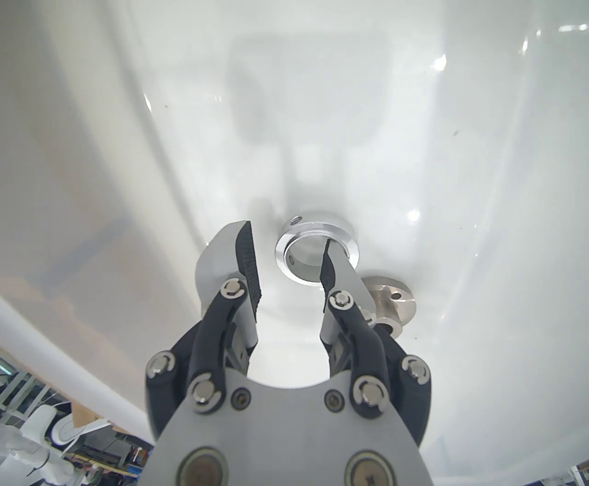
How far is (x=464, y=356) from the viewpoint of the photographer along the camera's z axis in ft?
0.62

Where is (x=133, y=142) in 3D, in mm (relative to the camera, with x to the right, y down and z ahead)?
(-84, -57, 116)

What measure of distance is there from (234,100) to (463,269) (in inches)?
6.51

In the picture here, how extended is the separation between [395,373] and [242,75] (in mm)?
132

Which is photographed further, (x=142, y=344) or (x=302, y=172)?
(x=142, y=344)

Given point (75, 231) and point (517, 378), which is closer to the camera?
point (75, 231)

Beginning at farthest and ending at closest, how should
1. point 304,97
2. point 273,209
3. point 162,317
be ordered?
point 162,317 → point 273,209 → point 304,97

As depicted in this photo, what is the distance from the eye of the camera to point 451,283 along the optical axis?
146mm

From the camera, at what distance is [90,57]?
0.308 feet

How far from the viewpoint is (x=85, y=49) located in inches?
3.63

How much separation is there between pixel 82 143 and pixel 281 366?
0.25 metres

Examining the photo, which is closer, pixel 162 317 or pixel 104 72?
pixel 104 72

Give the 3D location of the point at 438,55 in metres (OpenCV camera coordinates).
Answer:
(0.061, -0.077, 0.082)

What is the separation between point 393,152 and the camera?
10.5cm

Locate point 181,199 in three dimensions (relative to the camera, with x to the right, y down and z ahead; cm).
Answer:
(-6.5, -2.9, 13.3)

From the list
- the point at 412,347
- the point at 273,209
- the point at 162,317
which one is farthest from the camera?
the point at 412,347

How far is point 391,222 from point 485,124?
6.1 cm

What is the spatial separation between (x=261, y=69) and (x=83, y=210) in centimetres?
11.9

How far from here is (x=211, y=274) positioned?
10.0cm

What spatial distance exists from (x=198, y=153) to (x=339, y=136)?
0.07m

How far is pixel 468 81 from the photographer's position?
8.5cm

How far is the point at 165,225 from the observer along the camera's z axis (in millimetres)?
146

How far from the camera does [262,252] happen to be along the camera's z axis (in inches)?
5.90
